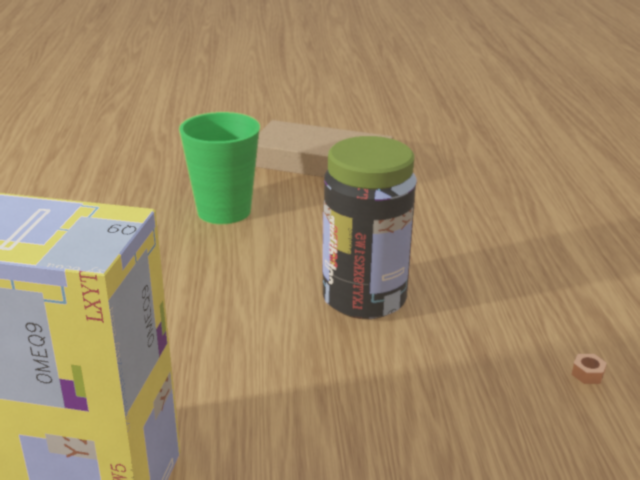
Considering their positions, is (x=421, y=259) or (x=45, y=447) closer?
(x=45, y=447)

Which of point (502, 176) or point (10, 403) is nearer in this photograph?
point (10, 403)

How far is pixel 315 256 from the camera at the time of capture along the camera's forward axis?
67.8 centimetres

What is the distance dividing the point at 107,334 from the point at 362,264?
24.2 cm

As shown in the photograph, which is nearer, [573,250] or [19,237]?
[19,237]

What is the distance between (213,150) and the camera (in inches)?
26.64

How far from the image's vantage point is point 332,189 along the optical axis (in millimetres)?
558

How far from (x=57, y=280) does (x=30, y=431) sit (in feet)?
0.324

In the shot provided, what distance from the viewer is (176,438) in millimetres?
473

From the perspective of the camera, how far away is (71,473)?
16.47 inches

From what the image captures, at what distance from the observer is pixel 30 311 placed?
368 millimetres

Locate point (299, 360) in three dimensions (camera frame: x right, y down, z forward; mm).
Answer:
(-14, 83, 561)

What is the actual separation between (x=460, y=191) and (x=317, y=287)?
0.217 metres

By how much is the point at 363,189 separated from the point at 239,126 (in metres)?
0.220

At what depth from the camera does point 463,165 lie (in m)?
0.835

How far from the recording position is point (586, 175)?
0.818 meters

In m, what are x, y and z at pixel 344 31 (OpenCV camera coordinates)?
(0.037, -0.318, 1.245)

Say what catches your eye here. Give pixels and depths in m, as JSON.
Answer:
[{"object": "nut", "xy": [589, 368], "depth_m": 0.555}]
